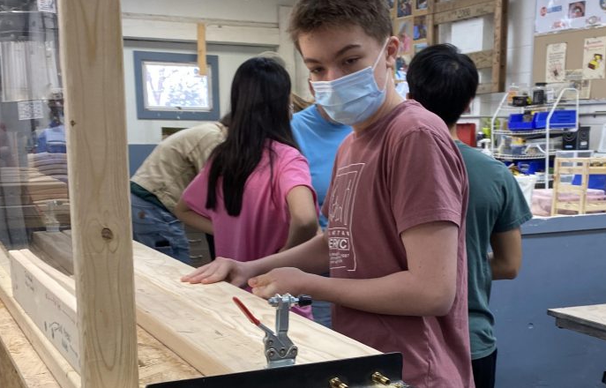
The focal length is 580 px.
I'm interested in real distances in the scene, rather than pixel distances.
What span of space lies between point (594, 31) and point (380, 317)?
3.69m

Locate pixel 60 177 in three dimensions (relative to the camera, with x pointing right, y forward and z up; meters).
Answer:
(-0.31, 0.74, 0.02)

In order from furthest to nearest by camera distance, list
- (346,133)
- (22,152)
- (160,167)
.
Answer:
(160,167)
(346,133)
(22,152)

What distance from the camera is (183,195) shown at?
1822 mm

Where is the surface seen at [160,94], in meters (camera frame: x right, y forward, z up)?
(-1.47, 5.97, 1.02)

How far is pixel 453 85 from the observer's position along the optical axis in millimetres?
1541

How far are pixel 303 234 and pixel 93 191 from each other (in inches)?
40.2

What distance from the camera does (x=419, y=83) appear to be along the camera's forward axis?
1.59 meters

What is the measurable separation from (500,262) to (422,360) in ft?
2.39

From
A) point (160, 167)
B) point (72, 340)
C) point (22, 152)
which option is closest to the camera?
point (72, 340)

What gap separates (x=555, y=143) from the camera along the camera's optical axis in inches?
159

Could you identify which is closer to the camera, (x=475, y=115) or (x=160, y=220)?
(x=160, y=220)

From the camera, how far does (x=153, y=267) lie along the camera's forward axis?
4.29ft

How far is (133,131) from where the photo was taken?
588 cm

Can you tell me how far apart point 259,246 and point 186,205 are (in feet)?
1.09

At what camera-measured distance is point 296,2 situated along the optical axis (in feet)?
3.76

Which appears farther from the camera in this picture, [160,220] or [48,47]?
[160,220]

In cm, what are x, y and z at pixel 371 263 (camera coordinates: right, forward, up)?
(12, 103, -12)

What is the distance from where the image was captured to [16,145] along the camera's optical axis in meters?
1.18

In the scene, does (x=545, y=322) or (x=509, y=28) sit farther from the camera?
(x=509, y=28)

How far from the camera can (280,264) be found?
51.5 inches

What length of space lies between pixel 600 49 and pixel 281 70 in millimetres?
3037

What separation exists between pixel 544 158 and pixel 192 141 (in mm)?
2630
